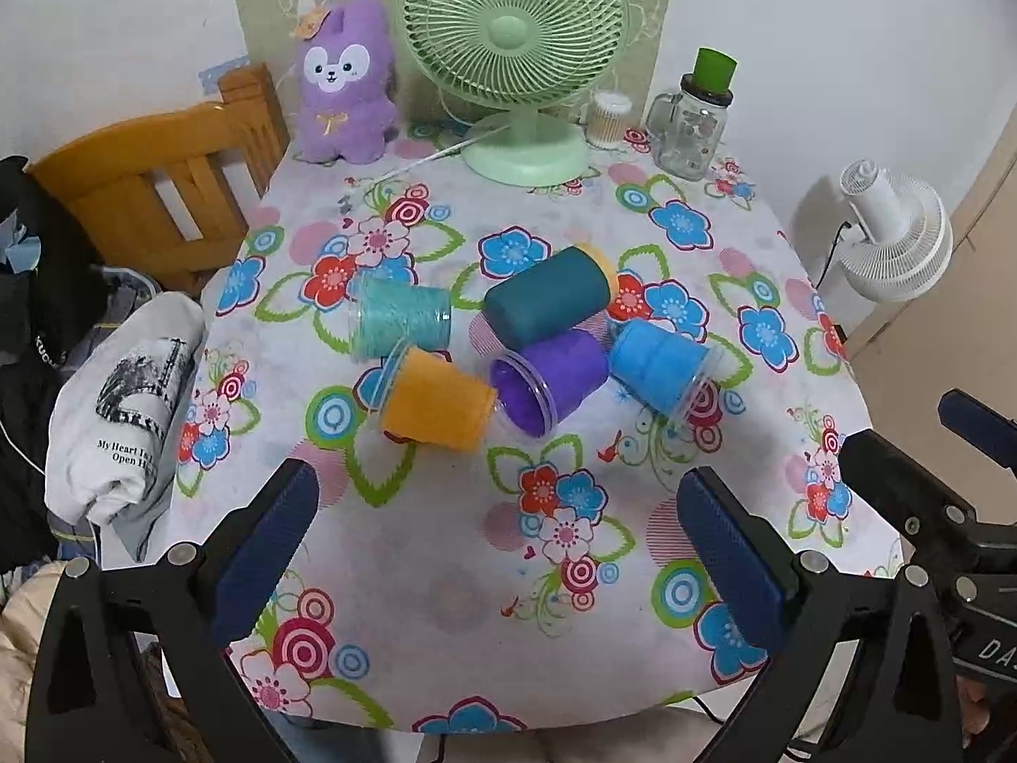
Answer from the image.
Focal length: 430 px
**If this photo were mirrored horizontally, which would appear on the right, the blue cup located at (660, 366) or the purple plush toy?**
The purple plush toy

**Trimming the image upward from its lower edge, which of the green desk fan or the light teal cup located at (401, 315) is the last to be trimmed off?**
The green desk fan

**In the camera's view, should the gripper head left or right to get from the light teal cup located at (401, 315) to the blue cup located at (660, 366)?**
Right

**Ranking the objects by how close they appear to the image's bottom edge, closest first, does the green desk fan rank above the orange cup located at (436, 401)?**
No

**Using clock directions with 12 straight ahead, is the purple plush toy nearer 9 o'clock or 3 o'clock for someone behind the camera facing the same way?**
9 o'clock

